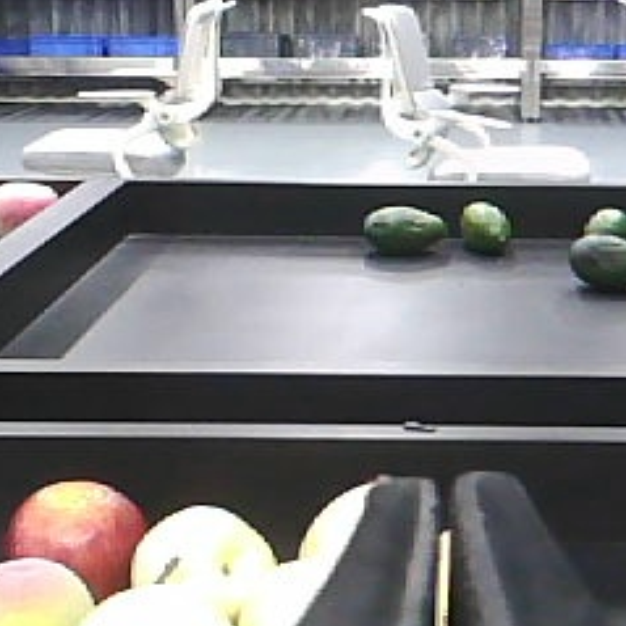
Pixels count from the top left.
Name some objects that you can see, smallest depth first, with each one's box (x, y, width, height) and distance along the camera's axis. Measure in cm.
- red apple: [5, 479, 142, 121], 70.0 cm
- green avocado: [361, 204, 87, 53], 148.4 cm
- green avocado: [461, 202, 52, 55], 149.9 cm

